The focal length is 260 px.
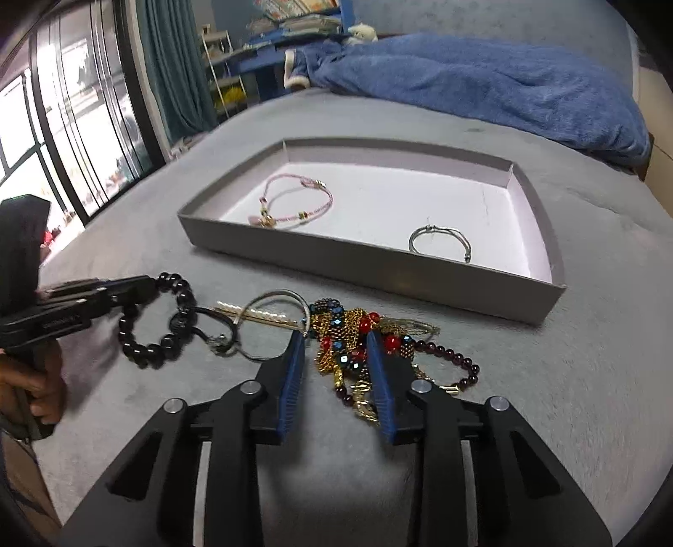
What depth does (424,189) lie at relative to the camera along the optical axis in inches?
9.44

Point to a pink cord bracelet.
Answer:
(294, 202)

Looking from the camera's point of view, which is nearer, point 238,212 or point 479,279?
point 479,279

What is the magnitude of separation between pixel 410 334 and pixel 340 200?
0.151 m

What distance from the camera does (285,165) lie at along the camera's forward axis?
0.322 meters

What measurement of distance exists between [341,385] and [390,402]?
5.0 cm

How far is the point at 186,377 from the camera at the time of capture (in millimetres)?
129

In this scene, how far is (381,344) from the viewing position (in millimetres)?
105

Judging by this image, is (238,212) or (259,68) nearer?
(238,212)

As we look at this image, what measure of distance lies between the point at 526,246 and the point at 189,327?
0.855ft

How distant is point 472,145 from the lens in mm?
353

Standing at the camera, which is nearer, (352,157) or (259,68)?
(352,157)

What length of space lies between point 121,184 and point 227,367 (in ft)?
7.952

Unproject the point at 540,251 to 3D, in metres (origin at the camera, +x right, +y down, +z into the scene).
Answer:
(0.151, -0.018, 0.143)

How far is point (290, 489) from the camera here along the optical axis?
0.085m

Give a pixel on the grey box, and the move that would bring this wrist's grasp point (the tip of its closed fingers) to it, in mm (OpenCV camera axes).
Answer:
(378, 269), offset (24, -40, 16)

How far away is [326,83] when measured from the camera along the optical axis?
2.557 feet

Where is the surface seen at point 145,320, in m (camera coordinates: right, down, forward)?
(-0.148, 0.035, 0.163)

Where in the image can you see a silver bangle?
(440, 242)

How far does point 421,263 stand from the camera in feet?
0.422
